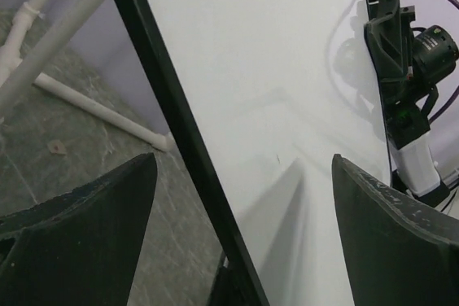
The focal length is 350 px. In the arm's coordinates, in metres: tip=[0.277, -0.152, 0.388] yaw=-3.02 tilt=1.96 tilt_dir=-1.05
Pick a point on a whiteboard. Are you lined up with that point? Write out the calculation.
Whiteboard: pixel (262, 82)
Spot straight below the gripper: (243, 162)
Error right in the image: about -0.020 m (measured in the arm's xy plane; from this camera angle, the point appears right of the landing spot)
Error up in the image: about -0.009 m (measured in the arm's xy plane; from this camera angle, the point appears above the landing spot)
Image right, in the arm's axes = (cos(yaw), sin(yaw)) = (cos(-3.02), sin(-3.02)) = (-0.993, -0.121)
Image up, in the arm's axes = (-sin(yaw), cos(yaw)) = (0.121, -0.993)
Move = error right * image right + error up * image up = -0.020 * (-0.993, -0.121) + (-0.009) * (0.121, -0.993) = (0.019, 0.011) m
Target = tip + move = (0.277, -0.152) + (0.019, 0.011) = (0.296, -0.141) m
Length of the move = sqrt(0.019^2 + 0.011^2) = 0.022 m
Lined up (within 0.02 m)? 0.022 >= 0.02, so no
